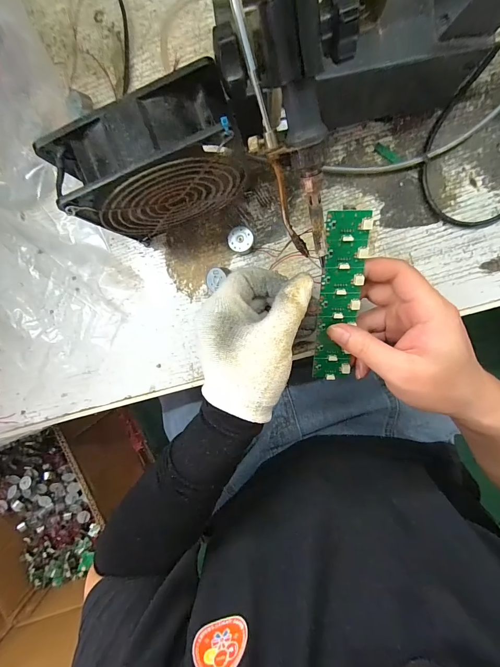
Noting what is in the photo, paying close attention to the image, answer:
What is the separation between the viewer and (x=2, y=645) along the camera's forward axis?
526 mm

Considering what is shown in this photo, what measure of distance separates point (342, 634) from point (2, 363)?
384 mm

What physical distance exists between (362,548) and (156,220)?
32.0 cm

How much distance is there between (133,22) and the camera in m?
0.285

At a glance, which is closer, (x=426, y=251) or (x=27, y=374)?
(x=426, y=251)

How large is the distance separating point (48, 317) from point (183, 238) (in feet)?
0.534

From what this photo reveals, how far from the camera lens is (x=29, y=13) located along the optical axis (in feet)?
0.949

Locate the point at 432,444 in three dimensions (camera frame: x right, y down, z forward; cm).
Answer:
(22.8, 13.8, 38.8)

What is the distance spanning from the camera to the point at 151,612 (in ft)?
0.793

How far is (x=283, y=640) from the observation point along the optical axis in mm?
205

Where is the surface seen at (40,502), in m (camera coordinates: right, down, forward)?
(-0.401, 0.324, 0.597)

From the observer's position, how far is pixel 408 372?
0.218 m

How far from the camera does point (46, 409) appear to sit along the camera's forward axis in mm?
331

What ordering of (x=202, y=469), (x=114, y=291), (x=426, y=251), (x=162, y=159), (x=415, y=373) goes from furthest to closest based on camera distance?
(x=114, y=291), (x=426, y=251), (x=202, y=469), (x=415, y=373), (x=162, y=159)

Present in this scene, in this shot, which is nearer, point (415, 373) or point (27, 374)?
point (415, 373)

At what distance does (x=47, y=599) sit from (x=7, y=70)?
0.818 meters

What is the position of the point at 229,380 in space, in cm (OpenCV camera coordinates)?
(-1.4, 3.3, 21.8)

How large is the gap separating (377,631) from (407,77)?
42.2cm

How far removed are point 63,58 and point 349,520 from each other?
1.664 feet

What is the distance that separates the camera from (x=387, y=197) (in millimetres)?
282

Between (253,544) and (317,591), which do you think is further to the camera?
(253,544)

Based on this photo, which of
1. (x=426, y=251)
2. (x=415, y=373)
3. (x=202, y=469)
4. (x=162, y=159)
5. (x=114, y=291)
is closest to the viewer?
(x=162, y=159)

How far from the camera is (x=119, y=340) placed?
31.6 centimetres
